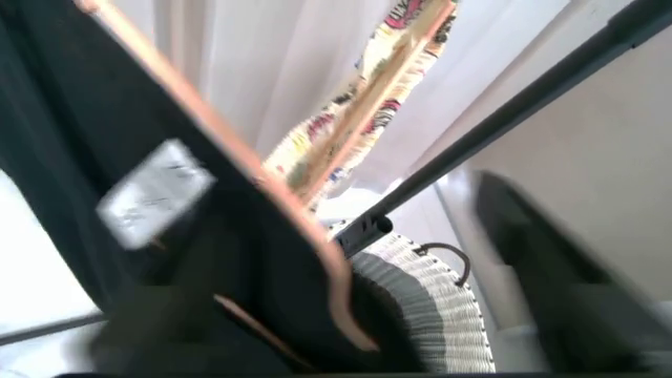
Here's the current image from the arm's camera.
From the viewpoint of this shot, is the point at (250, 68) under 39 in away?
Yes
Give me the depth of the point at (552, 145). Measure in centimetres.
118.9
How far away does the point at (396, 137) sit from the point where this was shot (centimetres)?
100.5
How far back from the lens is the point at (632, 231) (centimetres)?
101.0
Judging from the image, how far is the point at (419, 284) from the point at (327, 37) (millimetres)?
686
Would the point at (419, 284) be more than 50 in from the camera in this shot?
No
